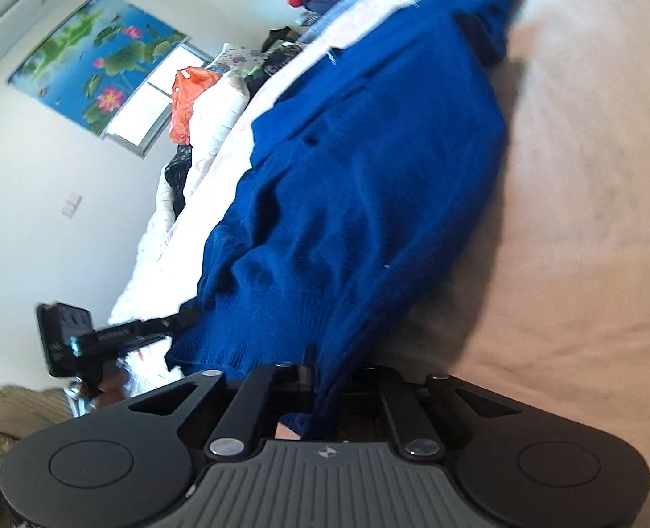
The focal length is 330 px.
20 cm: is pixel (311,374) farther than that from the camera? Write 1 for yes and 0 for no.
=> 0
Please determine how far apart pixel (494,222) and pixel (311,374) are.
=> approximately 10.8 cm
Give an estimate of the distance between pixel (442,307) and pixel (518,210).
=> approximately 5.8 cm
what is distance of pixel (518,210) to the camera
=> approximately 13.3 cm
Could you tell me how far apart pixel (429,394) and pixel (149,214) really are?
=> approximately 249.2 cm
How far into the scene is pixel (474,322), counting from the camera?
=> approximately 12.7 cm
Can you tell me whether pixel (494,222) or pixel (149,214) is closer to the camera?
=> pixel (494,222)
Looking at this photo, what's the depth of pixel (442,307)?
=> approximately 14.3 cm
